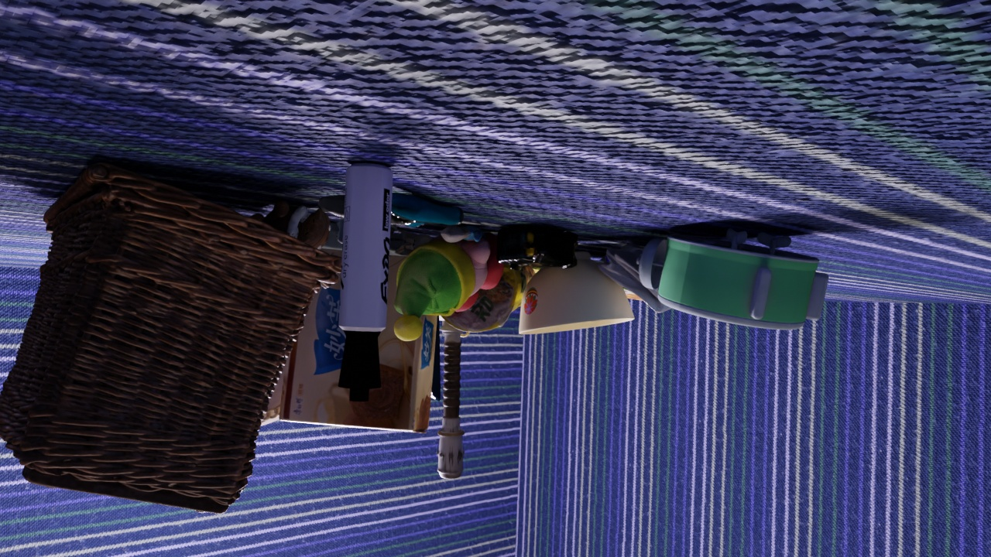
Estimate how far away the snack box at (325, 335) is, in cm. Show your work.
Edge pixels: (392, 254), (392, 430)
Real size parallel to the image plane ~ 19.3 cm
Apparent size = 430 - 254 = 176 px
Focal length ~ 710 px
Distance from the camera = focal length * real size / apparent size = 710 * 19.3 / 176 = 77.9 cm
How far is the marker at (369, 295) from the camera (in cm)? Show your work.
Edge pixels: (369, 162), (360, 401)
Real size parallel to the image plane ~ 12.8 cm
Apparent size = sqrt((369 - 360)**2 + (401 - 162)**2) = 239 px
Distance from the camera = focal length * real size / apparent size = 710 * 12.8 / 239 = 38.0 cm
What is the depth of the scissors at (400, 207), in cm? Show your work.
Edge pixels: (319, 200), (463, 212)
Real size parallel to the image plane ~ 10.2 cm
Apparent size = sqrt((463 - 319)**2 + (212 - 200)**2) = 144 px
Distance from the camera = focal length * real size / apparent size = 710 * 10.2 / 144 = 50.3 cm
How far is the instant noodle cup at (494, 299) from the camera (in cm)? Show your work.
Edge pixels: (461, 332), (534, 269)
Real size parallel to the image plane ~ 10.5 cm
Apparent size = sqrt((534 - 461)**2 + (332 - 269)**2) = 96 px
Distance from the camera = focal length * real size / apparent size = 710 * 10.5 / 96 = 77.7 cm
